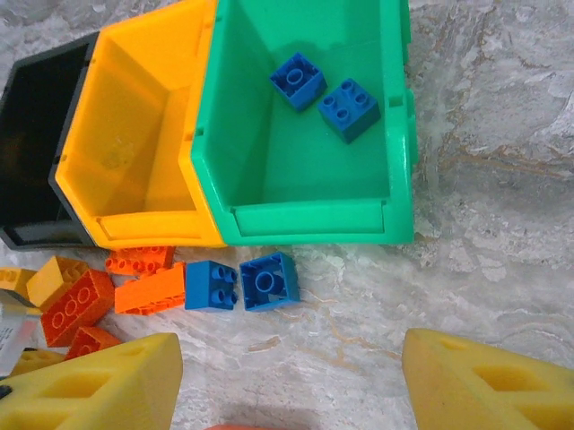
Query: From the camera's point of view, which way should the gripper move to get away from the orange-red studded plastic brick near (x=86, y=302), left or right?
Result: right
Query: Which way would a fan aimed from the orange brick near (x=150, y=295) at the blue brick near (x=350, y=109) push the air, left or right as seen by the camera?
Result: right
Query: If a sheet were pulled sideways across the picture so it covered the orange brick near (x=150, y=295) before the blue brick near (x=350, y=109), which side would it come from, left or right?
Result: left
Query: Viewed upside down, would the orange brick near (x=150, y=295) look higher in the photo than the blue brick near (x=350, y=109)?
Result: yes
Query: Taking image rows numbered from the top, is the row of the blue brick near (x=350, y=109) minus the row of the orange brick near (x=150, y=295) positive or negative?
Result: negative
